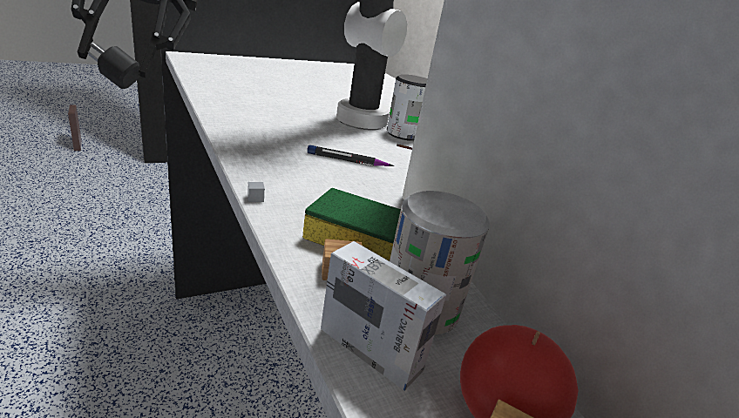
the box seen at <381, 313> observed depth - 32.6 centimeters
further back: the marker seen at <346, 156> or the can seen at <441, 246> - the marker
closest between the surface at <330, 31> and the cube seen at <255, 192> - the cube seen at <255, 192>
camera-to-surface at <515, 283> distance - 41.0 centimeters
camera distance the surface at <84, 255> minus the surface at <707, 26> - 147.2 centimeters
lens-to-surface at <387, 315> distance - 32.3 centimeters
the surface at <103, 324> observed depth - 144.1 centimeters
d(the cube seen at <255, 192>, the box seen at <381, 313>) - 28.2 centimeters
